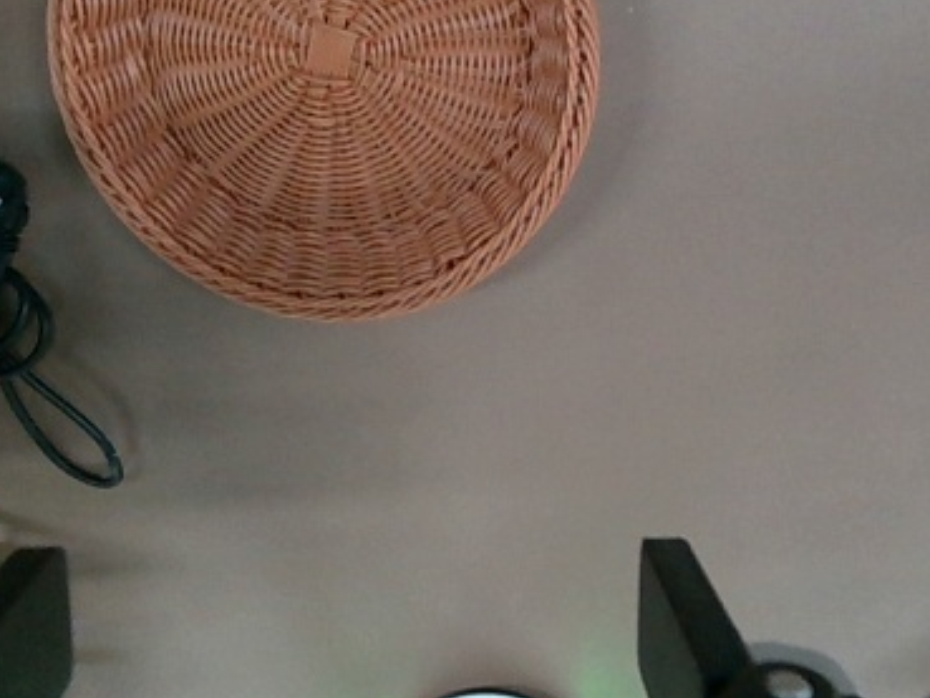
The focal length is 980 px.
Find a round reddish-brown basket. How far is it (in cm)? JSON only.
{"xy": [323, 49], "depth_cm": 55.2}
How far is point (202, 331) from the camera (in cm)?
62.8
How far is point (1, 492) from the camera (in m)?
0.676
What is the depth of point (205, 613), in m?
0.701
